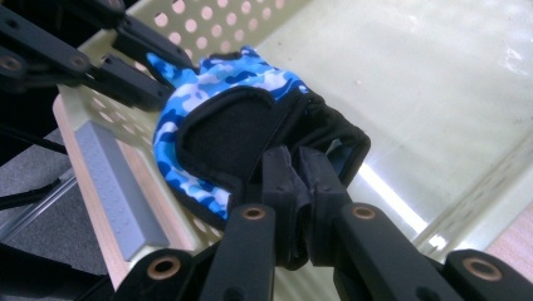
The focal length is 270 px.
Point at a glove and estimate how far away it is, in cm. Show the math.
Position in the image: (243, 108)
Edges: (154, 144), (357, 128)
Size in pixels = sqrt((357 - 154)^2 + (144 - 128)^2) = 204 px
True size: about 8.3 cm
Depth = focal length * true size / size in pixels = 270 * 8.3 / 204 = 11.0 cm
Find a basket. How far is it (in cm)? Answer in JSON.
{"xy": [380, 54], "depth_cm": 20.0}
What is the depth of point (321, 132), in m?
0.115
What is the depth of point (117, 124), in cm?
15.8
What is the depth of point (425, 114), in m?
0.170
